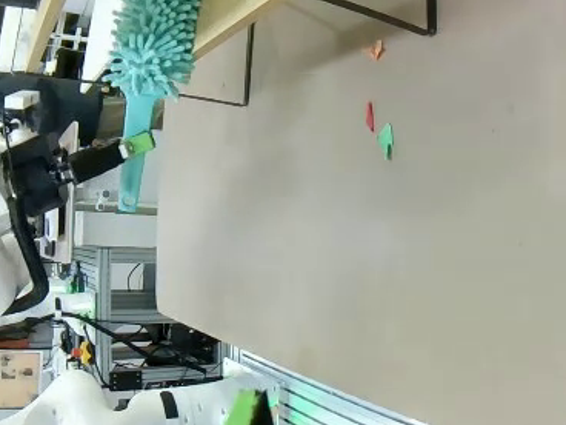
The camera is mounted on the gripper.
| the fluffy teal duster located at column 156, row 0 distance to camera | 572mm. |
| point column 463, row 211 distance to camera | 469mm. |
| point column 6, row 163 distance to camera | 565mm. |
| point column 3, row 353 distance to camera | 3195mm. |
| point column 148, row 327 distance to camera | 2910mm. |
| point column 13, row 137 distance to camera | 577mm. |
